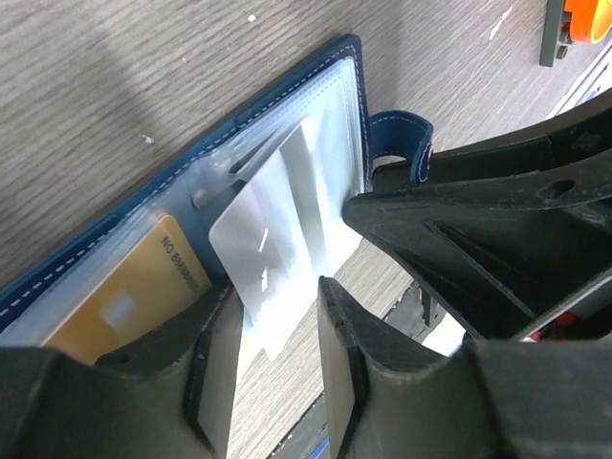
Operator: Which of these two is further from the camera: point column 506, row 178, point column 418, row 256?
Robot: point column 418, row 256
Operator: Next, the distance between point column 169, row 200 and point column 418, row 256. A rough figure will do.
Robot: 4 inches
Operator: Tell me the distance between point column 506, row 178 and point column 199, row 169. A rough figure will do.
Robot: 4 inches
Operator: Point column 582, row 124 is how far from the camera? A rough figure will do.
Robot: 6 inches
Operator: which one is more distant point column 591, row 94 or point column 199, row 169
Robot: point column 591, row 94
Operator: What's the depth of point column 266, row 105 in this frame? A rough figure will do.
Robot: 5 inches
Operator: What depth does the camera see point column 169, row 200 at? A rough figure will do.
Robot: 4 inches
